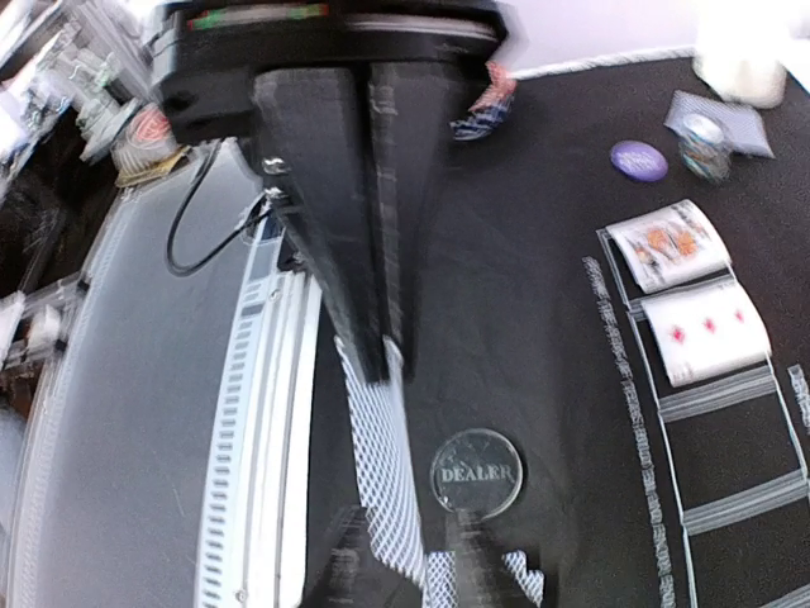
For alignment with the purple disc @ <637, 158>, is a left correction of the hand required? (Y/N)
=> N
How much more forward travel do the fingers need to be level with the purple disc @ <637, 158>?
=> 30.2 centimeters
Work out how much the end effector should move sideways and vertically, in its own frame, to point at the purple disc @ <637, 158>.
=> right by 21.1 centimeters, up by 5.9 centimeters
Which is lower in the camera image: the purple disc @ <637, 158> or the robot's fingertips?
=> the robot's fingertips
